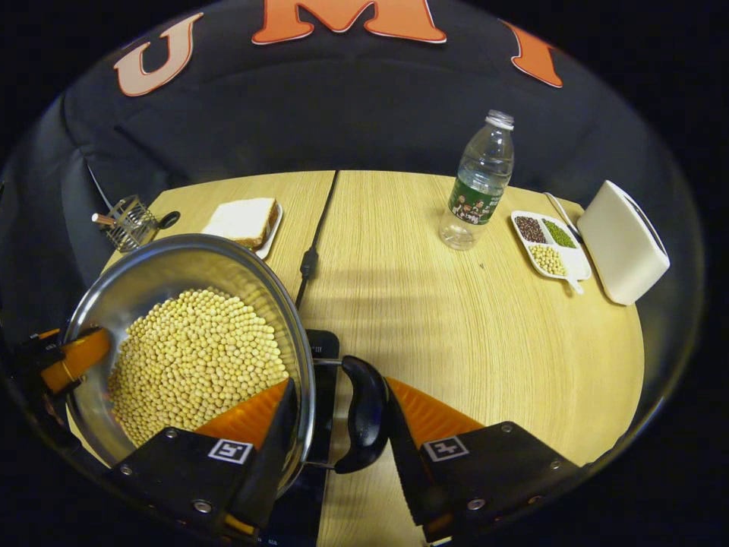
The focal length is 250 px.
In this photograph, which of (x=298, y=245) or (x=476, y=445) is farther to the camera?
(x=298, y=245)

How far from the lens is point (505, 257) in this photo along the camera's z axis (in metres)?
0.335

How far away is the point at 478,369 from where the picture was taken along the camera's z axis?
0.222 m

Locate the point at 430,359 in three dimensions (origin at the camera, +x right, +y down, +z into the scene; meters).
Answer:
(0.068, 0.094, 0.230)

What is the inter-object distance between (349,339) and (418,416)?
0.152m

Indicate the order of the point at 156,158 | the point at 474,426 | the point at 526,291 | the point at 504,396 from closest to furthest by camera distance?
1. the point at 474,426
2. the point at 504,396
3. the point at 526,291
4. the point at 156,158

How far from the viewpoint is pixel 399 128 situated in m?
0.514

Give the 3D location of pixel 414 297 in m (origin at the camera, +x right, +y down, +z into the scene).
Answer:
(0.058, 0.029, 0.280)

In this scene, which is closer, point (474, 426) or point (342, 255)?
point (474, 426)

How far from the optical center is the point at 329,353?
0.225 m

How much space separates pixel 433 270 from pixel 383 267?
0.064 meters

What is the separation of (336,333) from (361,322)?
0.095 ft

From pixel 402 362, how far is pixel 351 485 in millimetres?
150

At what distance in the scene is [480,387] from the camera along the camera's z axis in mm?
209

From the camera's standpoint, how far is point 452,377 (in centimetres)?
21.6

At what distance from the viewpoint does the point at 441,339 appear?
0.244 meters

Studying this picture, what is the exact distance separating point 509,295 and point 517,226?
0.556ft

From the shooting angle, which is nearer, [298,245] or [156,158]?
[298,245]

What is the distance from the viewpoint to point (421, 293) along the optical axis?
28.4cm

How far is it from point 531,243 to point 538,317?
151 mm

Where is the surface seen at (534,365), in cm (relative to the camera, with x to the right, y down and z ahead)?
(20.2, 10.9, 22.1)

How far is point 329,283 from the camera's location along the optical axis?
0.951ft

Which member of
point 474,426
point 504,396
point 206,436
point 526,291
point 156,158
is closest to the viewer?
point 206,436
